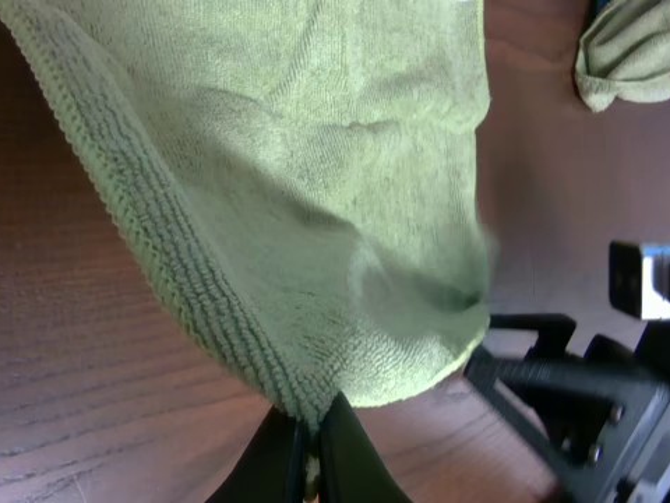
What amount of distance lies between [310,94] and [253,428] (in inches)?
6.64

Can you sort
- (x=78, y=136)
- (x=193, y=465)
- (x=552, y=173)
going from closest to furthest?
(x=78, y=136) → (x=193, y=465) → (x=552, y=173)

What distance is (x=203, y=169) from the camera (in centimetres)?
19.1

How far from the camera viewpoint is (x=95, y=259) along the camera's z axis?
170 millimetres

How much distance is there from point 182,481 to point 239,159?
14.4 cm

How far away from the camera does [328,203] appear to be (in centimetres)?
23.5

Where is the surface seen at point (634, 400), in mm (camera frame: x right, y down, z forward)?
(131, 65, 205)

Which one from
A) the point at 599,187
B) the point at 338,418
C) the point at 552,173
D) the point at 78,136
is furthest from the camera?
the point at 599,187

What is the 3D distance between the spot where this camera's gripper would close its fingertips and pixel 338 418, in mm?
19

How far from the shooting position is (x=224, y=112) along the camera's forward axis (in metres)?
0.196

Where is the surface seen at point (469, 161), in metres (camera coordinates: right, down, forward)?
(0.095, -0.064, 0.326)

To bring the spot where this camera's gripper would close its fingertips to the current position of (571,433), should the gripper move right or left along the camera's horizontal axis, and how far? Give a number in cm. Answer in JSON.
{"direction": "right", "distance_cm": 11.9}

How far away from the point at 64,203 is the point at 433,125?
22.3 centimetres

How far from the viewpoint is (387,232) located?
269 millimetres

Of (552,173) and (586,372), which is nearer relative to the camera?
(586,372)

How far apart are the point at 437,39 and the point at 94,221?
0.777 ft

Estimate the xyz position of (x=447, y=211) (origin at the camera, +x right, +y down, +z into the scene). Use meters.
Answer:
(0.075, -0.027, 0.310)

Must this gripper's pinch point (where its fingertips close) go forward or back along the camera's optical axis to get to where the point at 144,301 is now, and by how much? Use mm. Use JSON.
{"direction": "forward", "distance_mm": 88}

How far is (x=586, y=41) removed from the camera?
1.526 feet

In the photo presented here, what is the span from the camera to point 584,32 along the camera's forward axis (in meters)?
0.479

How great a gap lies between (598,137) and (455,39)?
0.953 feet

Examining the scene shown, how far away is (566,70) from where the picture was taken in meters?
0.453

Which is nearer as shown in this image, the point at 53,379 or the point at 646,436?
the point at 53,379

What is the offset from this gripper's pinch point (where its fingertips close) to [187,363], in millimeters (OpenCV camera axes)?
(-58, 16, 101)

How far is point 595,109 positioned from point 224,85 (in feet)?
1.396

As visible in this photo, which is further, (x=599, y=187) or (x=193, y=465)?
(x=599, y=187)

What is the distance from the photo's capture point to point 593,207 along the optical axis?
1.645 feet
